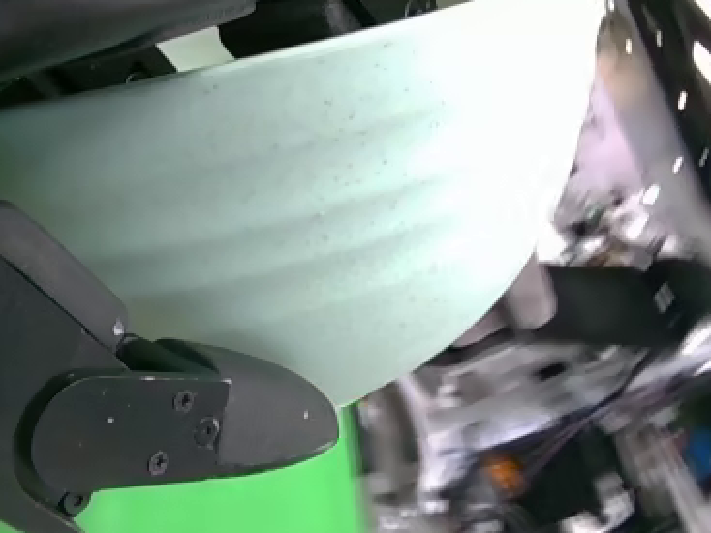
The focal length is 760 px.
From where the picture was taken, the surface at <543, 456> is about 2.71 m away.
From the camera's viewpoint, the closer of the surface at <611, 130> and the surface at <646, 497> is the surface at <646, 497>.
In the real scene, the surface at <646, 497> and the surface at <105, 10> are separated by 3.20 m, point to point.
The surface at <45, 256> lies at roughly 0.11 m from the camera.
The surface at <646, 390> sits 2.47 m from the camera.
The distance between the lens and the surface at <560, 425> is 2.51 m.
Measured from the camera, the surface at <105, 10> is 0.08 m away.
